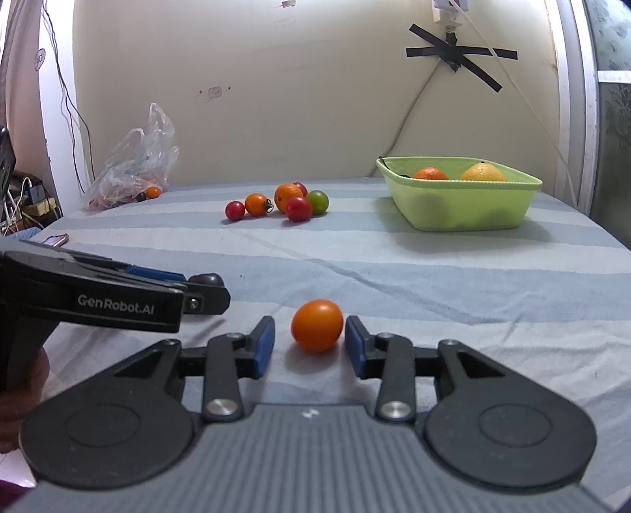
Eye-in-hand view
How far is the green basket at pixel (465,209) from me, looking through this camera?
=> Approximately 24.4cm.
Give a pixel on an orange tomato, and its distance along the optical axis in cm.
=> (316,324), 13.6cm
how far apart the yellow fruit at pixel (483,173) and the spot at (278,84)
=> It's about 44.1cm.
